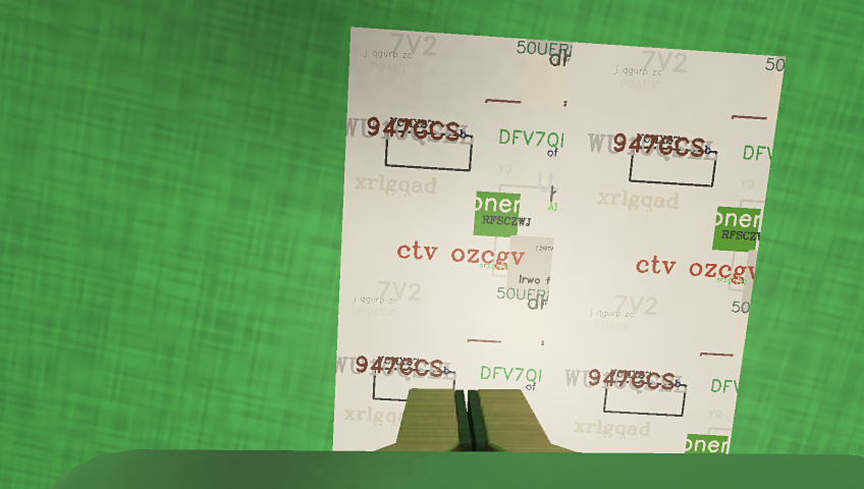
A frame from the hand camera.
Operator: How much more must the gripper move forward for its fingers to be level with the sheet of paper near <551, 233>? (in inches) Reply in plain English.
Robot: Depth-wise, along the approach, the sheet of paper near <551, 233> lies in front of the fingers by 8 inches.
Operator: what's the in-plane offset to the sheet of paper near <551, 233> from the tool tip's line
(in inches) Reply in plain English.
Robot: For the TCP to aim directly at the sheet of paper near <551, 233>, the required in-plane correction is 2 inches to the right and 0 inches up.
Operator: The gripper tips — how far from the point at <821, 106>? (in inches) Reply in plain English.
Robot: Measured from the fingertips, the point at <821, 106> is 11 inches away.
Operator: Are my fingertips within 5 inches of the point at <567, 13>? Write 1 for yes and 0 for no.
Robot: 0
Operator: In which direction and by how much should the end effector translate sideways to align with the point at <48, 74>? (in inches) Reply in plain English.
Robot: The lateral shift required before the jaws line up with the point at <48, 74> is 7 inches to the left.
